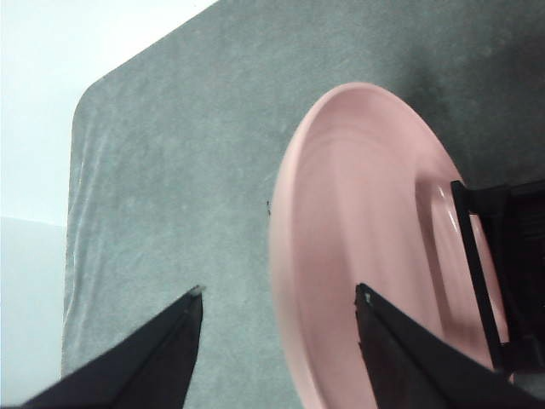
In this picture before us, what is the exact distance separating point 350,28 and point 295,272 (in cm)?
31.6

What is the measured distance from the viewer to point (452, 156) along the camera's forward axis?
0.301 meters

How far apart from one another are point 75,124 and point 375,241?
608mm

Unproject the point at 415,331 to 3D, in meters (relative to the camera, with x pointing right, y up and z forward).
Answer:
(0.032, -0.030, 0.092)

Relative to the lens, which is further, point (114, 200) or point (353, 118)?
point (114, 200)

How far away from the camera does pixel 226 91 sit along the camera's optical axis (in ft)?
1.508

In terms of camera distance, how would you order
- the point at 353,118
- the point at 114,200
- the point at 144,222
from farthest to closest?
the point at 114,200, the point at 144,222, the point at 353,118

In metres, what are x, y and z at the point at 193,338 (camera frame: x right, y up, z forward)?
(-0.025, -0.039, 0.113)

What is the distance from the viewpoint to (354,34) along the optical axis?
375mm

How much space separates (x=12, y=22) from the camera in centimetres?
49.9

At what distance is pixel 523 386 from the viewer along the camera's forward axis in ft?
0.816

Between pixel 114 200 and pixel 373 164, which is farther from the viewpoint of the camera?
pixel 114 200

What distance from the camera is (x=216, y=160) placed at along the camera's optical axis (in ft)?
1.464

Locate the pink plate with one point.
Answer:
[366,247]

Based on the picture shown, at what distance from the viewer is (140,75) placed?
1.876 ft

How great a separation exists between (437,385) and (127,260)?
486 millimetres

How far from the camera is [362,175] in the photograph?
0.220 meters

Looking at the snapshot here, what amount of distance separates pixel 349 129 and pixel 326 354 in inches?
4.47
